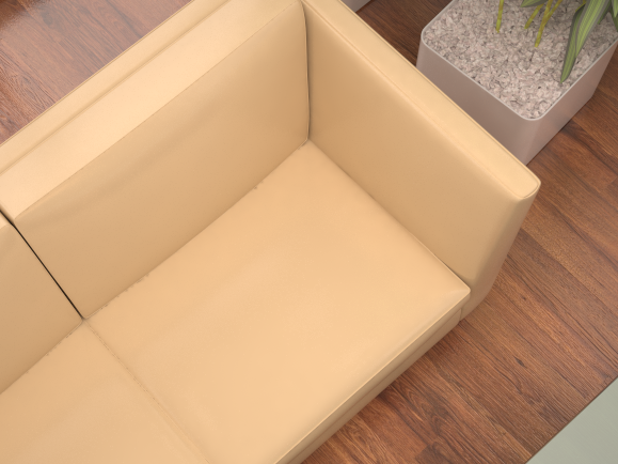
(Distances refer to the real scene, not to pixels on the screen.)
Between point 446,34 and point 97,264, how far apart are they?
1.24 m

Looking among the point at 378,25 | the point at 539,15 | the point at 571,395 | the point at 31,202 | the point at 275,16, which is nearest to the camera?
the point at 31,202

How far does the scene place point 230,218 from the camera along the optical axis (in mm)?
2415

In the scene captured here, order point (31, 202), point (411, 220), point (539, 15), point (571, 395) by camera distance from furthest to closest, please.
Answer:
point (539, 15) → point (571, 395) → point (411, 220) → point (31, 202)

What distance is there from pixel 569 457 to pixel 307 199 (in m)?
0.91

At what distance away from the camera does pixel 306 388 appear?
2.20 m

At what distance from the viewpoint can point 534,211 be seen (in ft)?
9.40

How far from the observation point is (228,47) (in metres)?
2.11

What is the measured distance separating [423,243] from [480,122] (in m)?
0.58

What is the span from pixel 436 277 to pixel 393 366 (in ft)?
0.80

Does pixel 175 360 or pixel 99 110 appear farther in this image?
pixel 175 360

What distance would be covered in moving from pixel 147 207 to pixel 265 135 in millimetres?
356

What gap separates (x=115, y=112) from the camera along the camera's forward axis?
80.7 inches

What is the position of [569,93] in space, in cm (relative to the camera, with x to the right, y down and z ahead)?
(72, -38, 271)

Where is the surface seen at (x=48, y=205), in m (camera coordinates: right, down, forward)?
(-0.54, -0.05, 1.97)

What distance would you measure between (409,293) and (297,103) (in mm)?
539

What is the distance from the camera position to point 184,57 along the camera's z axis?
2110 millimetres

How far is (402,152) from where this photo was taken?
87.2 inches

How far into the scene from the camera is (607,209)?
2.87 m

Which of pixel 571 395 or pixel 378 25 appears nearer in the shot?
pixel 571 395

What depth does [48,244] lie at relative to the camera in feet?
6.69

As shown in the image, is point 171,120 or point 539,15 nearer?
point 171,120

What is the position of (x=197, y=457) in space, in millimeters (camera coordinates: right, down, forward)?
(-260, 525, 2158)
